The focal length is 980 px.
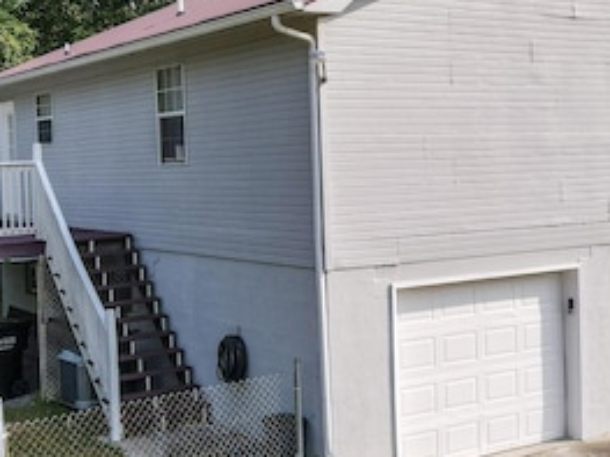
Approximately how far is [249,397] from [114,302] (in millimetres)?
3050

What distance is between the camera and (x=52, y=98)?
16388 millimetres

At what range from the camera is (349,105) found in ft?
31.1

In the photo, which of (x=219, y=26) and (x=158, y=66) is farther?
(x=158, y=66)

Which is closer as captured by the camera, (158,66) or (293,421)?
(293,421)

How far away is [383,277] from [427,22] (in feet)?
8.66

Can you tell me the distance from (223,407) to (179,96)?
386 centimetres

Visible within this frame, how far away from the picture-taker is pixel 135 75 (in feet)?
43.3

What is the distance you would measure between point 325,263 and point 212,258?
2436 millimetres

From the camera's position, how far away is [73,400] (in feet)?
43.1

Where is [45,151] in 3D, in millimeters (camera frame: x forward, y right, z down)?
(16834, -4285, -1287)

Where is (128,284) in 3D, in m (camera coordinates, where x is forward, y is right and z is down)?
(12.76, -2.20, 0.69)

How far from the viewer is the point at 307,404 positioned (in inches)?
387

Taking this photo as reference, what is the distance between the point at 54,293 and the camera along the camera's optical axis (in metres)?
13.5

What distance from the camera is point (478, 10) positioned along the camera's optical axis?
33.6 ft

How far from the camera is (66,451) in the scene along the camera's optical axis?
10675mm

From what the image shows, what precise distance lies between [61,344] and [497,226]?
6.48 m

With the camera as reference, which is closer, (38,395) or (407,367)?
(407,367)

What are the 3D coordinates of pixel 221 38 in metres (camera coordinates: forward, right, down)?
(10.85, -0.91, -2.09)

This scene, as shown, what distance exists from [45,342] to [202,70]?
4784mm

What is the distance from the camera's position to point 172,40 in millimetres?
10872
